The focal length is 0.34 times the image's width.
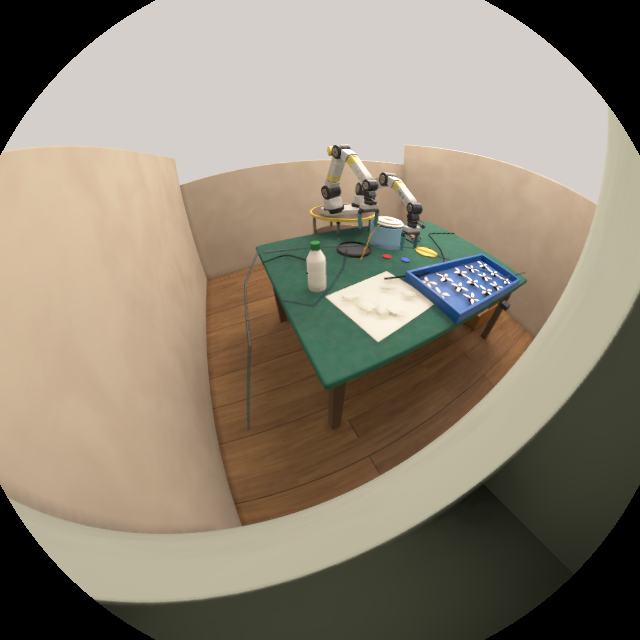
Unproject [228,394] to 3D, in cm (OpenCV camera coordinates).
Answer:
(-68.0, 55.3, 144.8)

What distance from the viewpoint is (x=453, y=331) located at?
6.007 feet

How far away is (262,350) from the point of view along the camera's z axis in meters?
1.76

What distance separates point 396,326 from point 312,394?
0.85 metres

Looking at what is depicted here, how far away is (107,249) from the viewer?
20.38 inches

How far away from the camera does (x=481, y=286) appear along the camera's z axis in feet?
3.42

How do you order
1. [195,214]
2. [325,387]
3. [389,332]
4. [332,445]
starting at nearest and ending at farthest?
[325,387], [389,332], [332,445], [195,214]

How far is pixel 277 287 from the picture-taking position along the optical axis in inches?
44.11

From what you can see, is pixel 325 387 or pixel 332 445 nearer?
pixel 325 387

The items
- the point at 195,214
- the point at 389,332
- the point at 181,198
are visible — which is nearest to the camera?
the point at 389,332

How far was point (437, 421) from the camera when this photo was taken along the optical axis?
1221mm

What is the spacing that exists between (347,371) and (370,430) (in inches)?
30.22

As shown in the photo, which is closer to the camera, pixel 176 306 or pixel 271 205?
pixel 176 306

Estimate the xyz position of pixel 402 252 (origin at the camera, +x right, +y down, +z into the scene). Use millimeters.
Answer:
(587, -480, 1416)

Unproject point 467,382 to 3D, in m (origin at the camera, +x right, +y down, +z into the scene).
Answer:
(1.184, 0.502, 1.412)

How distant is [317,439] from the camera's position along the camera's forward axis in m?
1.21

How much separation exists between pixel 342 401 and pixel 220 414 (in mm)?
916

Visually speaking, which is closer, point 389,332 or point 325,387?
point 325,387

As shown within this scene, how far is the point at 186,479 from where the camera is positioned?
0.60 meters

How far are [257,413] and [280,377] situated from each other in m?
0.33

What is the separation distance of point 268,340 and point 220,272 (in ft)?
4.99

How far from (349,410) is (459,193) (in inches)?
112.47

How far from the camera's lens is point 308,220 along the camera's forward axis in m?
2.79
